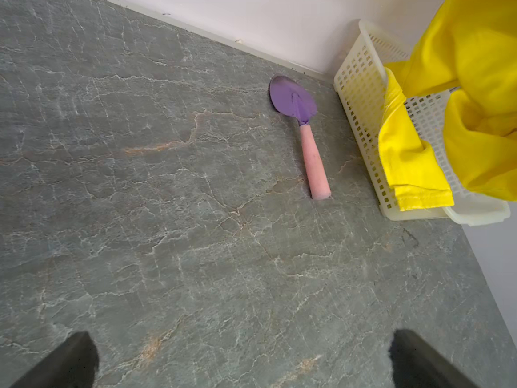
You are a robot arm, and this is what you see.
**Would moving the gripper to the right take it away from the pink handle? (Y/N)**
N.

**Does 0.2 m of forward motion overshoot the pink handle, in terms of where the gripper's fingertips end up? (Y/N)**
N.

